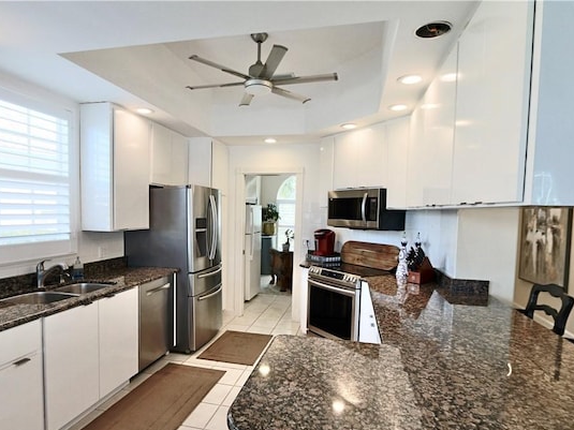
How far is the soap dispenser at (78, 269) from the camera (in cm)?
273.2
